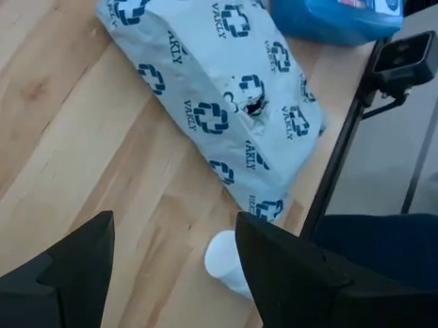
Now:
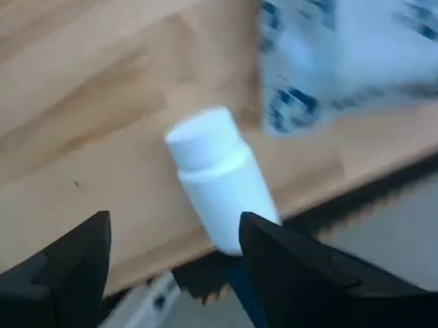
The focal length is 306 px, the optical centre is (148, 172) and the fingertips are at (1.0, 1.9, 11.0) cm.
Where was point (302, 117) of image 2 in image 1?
[276, 211]
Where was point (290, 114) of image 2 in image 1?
[270, 213]
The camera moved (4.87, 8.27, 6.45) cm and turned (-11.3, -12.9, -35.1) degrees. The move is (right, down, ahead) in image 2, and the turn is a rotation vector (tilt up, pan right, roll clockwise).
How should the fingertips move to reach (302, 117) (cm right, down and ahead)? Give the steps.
Match in image 1: (276, 211)
Lens distortion: small
With the camera's turn undone = (276, 211) rotated by (11.3, 12.9, 35.1) degrees = (323, 249)
Parallax in y = 249 - 117 = 132 px
Pixels from centre = 249 - 172 = 77 px
Depth = (focal length × move down - pixels from centre × move ahead) / parallax = (306 × 8.27 - 77 × 6.45) / 132 = (2530.62 - 496.65) / 132 = 2033.97 / 132 = 15.4 cm
Right of the camera = (x - centre x) × depth / focal length = (302 - 148) × 15.4 / 306 = 7.8 cm
Down from the camera = (y - centre y) × depth / focal length = (117 - 172) × 15.4 / 306 = -2.8 cm
Offset = (right, down, depth) - fingertips = (7.8, -2.8, 15.4) - (1.0, 1.9, 11.0) = (6.8, -4.7, 4.4) cm
Is that point where the fingertips would close? no
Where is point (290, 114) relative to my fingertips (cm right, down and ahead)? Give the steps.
Match in image 1: (270, 213)
Lens distortion: small
With the camera's turn undone = (270, 213) rotated by (11.3, 12.9, 35.1) degrees = (316, 246)
Parallax in y = 246 - 114 = 132 px
Pixels from centre = 246 - 172 = 74 px
Depth = (focal length × move down - pixels from centre × move ahead) / parallax = (306 × 8.27 - 74 × 6.45) / 132 = (2530.62 - 477.3) / 132 = 2053.32 / 132 = 15.6 cm
Right of the camera = (x - centre x) × depth / focal length = (290 - 148) × 15.6 / 306 = 7.2 cm
Down from the camera = (y - centre y) × depth / focal length = (114 - 172) × 15.6 / 306 = -3.0 cm
Offset = (right, down, depth) - fingertips = (7.2, -3.0, 15.6) - (1.0, 1.9, 11.0) = (6.2, -4.9, 4.6) cm
Is that point where the fingertips would close? no
